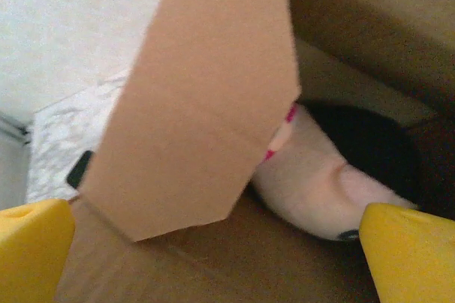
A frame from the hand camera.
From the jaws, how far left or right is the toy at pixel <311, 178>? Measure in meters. right 0.059
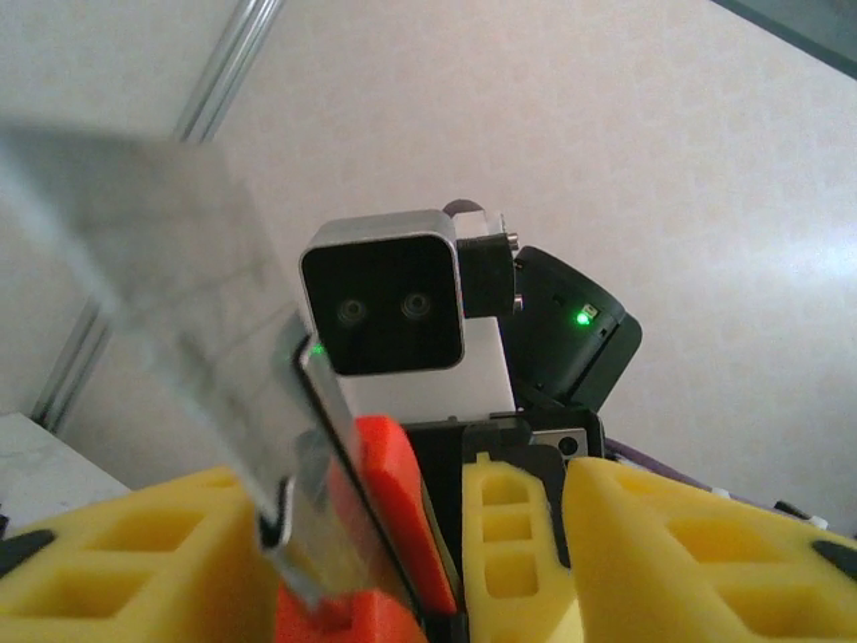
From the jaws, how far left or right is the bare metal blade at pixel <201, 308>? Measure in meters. left 0.022
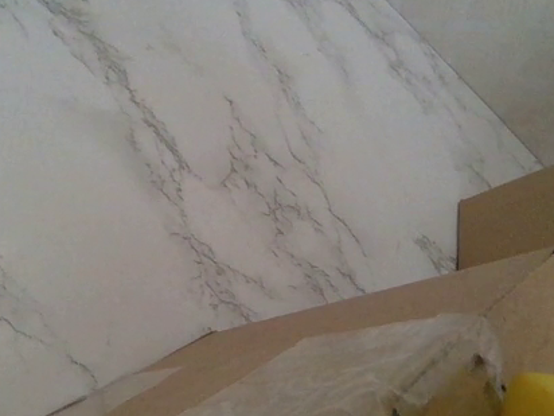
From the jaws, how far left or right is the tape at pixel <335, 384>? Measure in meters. right 0.020
